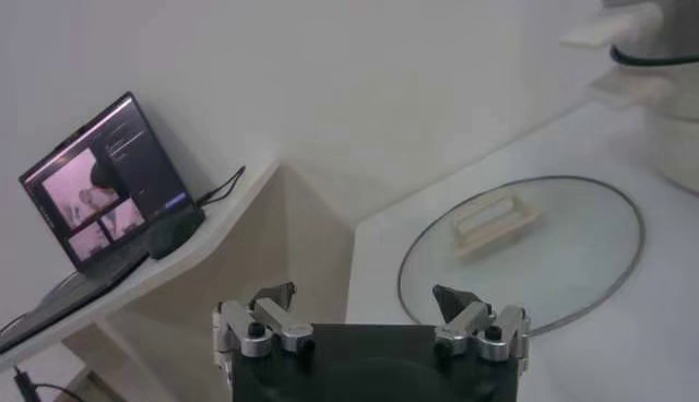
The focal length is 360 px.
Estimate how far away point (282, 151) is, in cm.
70.7
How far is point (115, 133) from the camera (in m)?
0.70
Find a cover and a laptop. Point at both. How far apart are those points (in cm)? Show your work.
Cover: pixel (568, 251), depth ≈ 37.5 cm
Laptop: pixel (104, 180), depth ≈ 72.9 cm
Offset in the image plane ≈ 74.0 cm
Depth offset = 72.9 − 37.5 = 35.4 cm
Total distance = √(offset in the image plane² + depth offset²) = √(74.0² + 35.4²) = 82.0 cm
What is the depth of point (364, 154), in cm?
69.4
